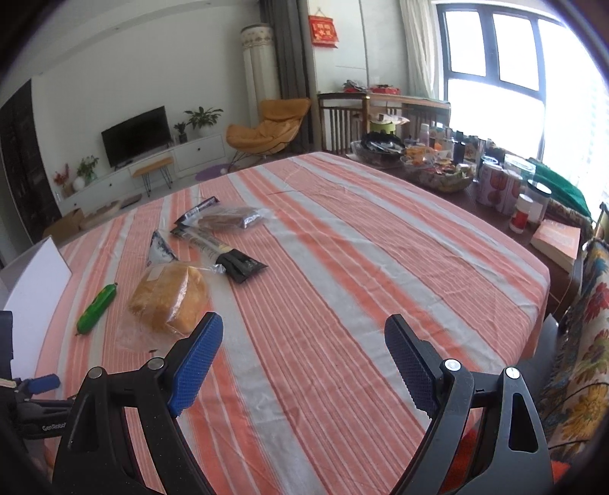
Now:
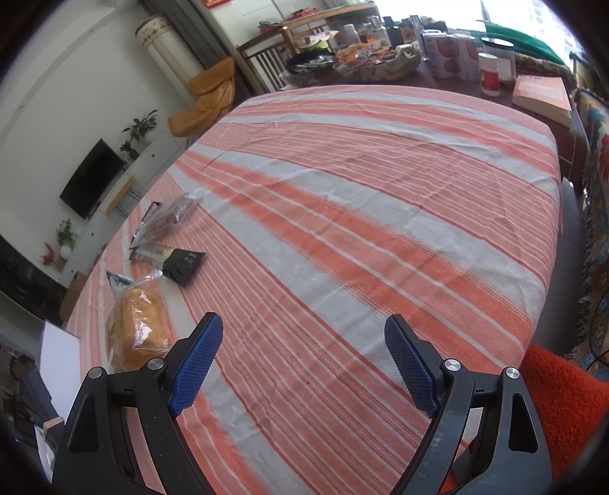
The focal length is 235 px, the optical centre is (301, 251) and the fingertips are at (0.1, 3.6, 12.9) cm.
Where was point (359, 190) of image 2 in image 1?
[404, 272]
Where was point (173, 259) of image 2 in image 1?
[232, 256]
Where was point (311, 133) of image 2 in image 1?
[375, 213]
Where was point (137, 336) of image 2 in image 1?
[173, 312]
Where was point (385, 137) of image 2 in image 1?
[429, 241]
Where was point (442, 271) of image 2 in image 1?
[445, 341]
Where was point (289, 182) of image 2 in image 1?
[352, 244]
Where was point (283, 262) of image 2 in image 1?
[338, 300]
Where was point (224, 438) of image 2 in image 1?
[242, 418]
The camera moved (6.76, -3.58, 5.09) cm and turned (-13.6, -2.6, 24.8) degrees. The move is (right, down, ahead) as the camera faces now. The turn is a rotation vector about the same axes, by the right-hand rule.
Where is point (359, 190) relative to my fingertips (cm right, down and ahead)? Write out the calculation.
Same point in image 1: (404, 272)
Lens distortion: too large to triangulate
Estimated depth ≈ 19.1 cm
Right of the camera ≈ 4.9 cm
Down from the camera ≈ -5.2 cm
From the fingertips = (right, down, depth) - fingertips = (4.9, -5.2, 19.1) - (0.1, 3.6, 12.9) = (4.8, -8.8, 6.2) cm
Between the fingers? no
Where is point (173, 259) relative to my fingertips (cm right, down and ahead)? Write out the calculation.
Same point in image 1: (232, 256)
Lens distortion: too large to triangulate
Estimated depth ≈ 24.0 cm
Right of the camera ≈ -14.7 cm
Down from the camera ≈ 0.9 cm
From the fingertips = (right, down, depth) - fingertips = (-14.7, 0.9, 24.0) - (0.1, 3.6, 12.9) = (-14.8, -2.7, 11.1) cm
Between the fingers? no
